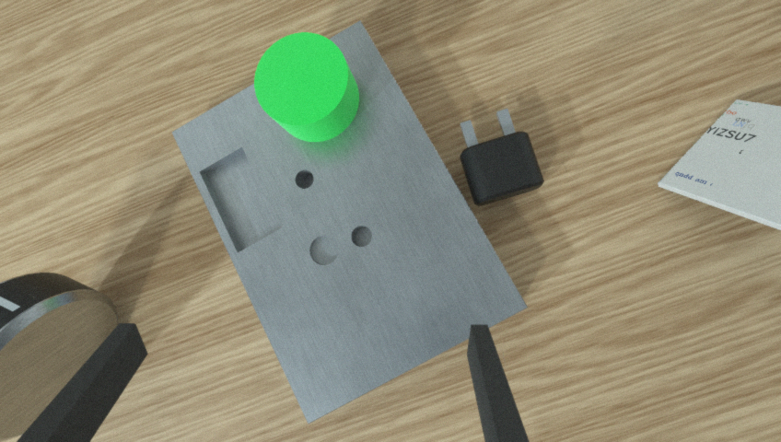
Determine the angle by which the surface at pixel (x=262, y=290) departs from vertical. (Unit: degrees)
90°.
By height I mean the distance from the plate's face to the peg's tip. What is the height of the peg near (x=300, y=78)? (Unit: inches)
1.1 inches.
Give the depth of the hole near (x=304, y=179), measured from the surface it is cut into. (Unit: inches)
0.6 inches.
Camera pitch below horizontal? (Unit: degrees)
80°.
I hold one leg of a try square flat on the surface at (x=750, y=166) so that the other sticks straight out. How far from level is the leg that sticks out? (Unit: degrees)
46°.
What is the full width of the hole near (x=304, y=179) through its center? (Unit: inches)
0.4 inches.
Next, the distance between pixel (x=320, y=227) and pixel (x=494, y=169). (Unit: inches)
4.0 inches.
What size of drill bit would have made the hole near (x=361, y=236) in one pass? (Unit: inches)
0.5 inches.
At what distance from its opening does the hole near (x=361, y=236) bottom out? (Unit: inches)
0.5 inches.
